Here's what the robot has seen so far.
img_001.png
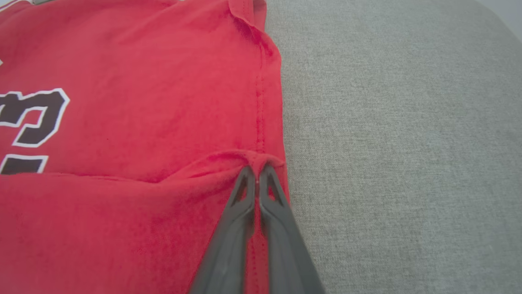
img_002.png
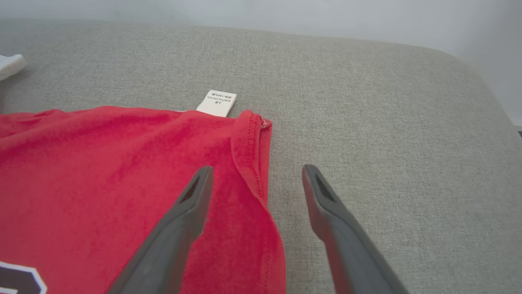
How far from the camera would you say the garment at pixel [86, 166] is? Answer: That's 15.9 centimeters.
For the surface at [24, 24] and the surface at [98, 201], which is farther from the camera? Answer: The surface at [24, 24] is the farther one.
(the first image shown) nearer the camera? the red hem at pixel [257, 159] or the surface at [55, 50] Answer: The red hem at pixel [257, 159], I think.
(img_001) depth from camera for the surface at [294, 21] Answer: That's 21.6 centimeters.
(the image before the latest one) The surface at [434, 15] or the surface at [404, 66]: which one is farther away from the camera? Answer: The surface at [434, 15] is the more distant one.
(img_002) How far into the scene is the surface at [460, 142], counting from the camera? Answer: Looks like 21.6 centimeters.
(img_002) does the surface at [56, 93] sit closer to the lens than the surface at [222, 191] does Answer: nope
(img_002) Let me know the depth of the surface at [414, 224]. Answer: 16.1 centimeters from the camera.
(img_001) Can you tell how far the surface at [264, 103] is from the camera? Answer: Around 15.0 centimeters.
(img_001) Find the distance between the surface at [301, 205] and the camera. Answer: The camera is 12.2 centimeters from the surface at [301, 205].
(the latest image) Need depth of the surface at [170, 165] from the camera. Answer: The depth is 16.6 centimeters.
